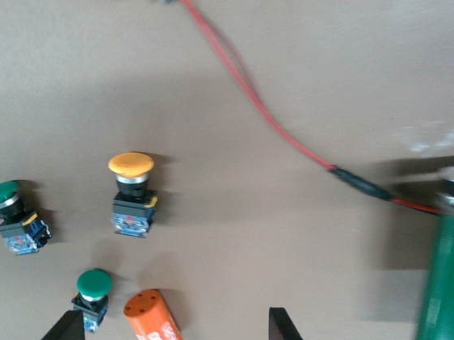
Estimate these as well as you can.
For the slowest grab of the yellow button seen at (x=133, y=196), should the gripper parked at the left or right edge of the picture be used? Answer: right
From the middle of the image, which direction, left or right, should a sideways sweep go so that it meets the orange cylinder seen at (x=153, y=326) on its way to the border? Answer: left
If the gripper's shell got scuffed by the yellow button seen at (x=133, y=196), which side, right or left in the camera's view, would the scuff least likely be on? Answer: right
